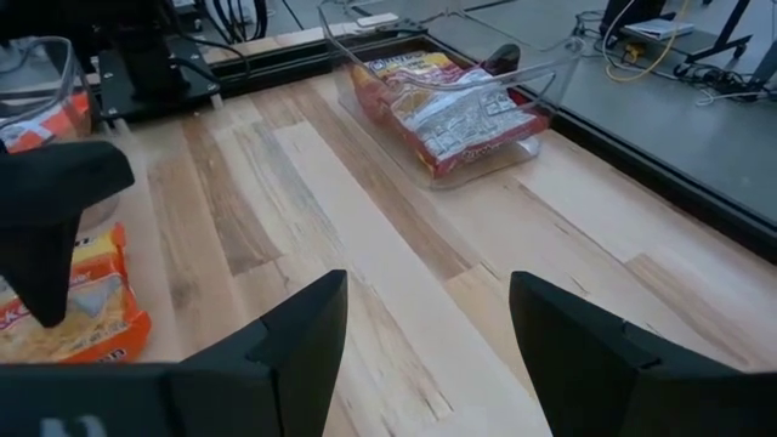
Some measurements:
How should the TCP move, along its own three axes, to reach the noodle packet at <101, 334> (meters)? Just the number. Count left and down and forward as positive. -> [0.184, 0.090, 0.098]
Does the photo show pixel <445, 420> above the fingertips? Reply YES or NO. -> NO
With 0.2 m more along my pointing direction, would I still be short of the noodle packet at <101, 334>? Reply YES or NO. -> NO
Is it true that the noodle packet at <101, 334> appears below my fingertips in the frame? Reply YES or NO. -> YES
